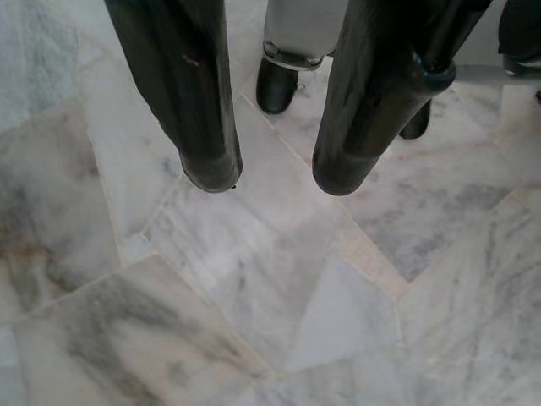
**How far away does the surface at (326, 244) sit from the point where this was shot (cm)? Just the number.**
65.3

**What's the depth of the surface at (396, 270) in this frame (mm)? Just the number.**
665

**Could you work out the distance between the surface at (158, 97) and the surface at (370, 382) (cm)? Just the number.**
77.1

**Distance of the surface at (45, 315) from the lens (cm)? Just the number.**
63.3

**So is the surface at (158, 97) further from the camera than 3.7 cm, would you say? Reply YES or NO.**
YES.

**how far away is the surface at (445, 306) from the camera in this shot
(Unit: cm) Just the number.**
68.0

